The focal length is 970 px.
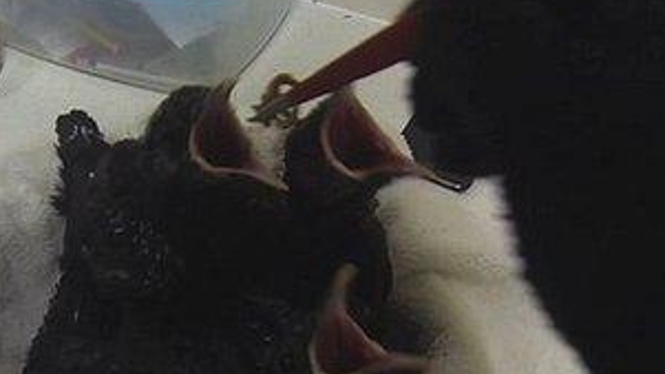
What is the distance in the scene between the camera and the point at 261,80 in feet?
2.83

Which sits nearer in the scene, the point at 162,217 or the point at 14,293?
the point at 162,217

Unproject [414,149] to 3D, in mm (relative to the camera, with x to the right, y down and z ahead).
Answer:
(42, -19, 494)

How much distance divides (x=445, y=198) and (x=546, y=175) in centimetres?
34

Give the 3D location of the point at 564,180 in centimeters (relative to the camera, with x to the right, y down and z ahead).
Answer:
(9, 0, 36)

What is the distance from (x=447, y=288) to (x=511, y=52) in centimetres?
31

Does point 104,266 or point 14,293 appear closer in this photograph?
point 104,266

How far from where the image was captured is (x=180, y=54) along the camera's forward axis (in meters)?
0.84

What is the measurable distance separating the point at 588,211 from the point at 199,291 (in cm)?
24

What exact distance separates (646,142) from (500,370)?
1.07ft

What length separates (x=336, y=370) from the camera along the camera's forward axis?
17.6 inches

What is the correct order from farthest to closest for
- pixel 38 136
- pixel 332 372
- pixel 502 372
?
pixel 38 136 → pixel 502 372 → pixel 332 372

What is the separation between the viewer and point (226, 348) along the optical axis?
502 mm

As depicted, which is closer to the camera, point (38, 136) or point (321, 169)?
point (321, 169)

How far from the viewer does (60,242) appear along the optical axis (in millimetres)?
655

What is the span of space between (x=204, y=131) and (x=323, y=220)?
77mm

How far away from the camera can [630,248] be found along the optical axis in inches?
13.9

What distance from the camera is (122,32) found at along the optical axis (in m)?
0.86

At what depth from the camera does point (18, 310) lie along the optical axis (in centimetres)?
66

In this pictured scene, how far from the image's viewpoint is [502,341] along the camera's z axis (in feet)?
2.16

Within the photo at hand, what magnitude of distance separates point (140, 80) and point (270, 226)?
39cm

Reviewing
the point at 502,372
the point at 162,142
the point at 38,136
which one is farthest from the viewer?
the point at 38,136

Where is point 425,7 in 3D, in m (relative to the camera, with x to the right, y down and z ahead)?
(0.04, -0.07, 0.37)
